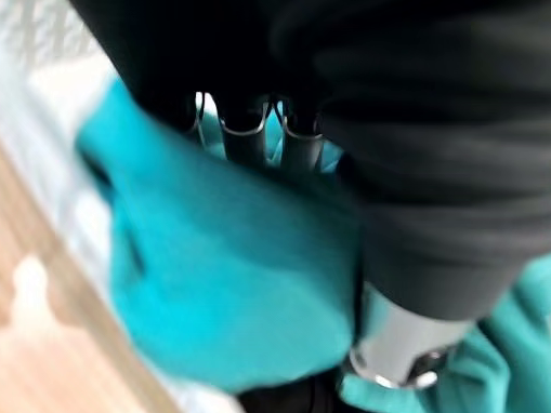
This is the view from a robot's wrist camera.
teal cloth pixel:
(220, 276)
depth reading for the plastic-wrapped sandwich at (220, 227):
Not visible.
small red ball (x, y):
Small red ball not visible.
